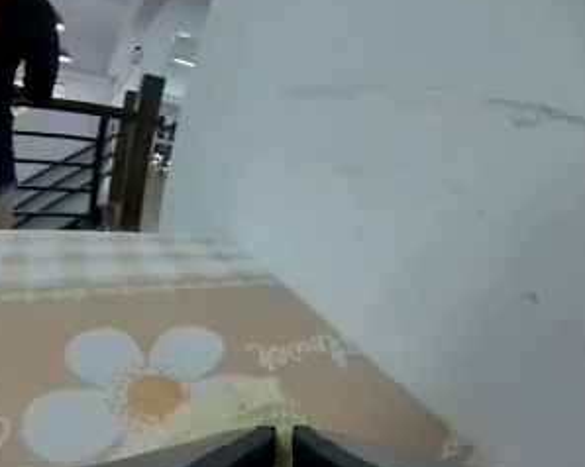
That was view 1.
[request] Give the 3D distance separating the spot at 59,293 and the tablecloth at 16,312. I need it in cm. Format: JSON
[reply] {"result_cm": 5.2}
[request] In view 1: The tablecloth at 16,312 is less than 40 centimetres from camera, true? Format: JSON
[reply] {"result": true}
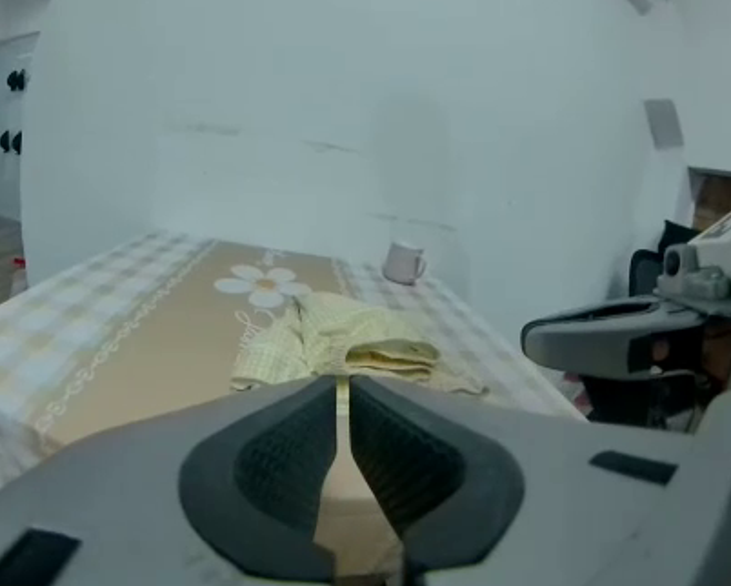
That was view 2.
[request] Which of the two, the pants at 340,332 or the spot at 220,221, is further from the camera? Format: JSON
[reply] {"result": "spot at 220,221"}
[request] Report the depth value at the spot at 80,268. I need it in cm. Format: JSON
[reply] {"result_cm": 33.6}
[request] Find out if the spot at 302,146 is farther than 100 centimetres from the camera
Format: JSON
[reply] {"result": false}
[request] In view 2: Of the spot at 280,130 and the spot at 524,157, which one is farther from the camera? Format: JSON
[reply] {"result": "spot at 524,157"}
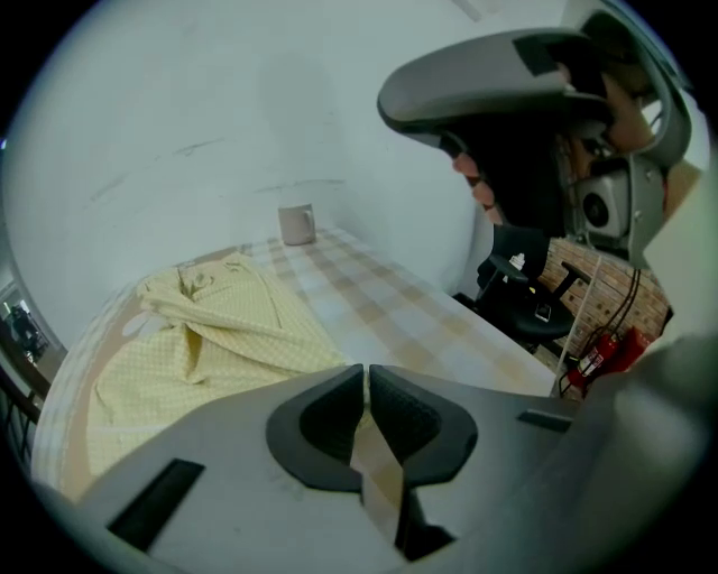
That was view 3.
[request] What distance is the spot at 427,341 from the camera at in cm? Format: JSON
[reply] {"result_cm": 16.1}
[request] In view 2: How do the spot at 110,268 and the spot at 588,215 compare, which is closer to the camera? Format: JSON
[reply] {"result": "spot at 110,268"}
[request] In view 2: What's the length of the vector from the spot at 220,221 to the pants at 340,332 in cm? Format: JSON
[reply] {"result_cm": 51.9}
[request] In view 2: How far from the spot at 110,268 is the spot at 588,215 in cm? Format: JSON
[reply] {"result_cm": 139.7}
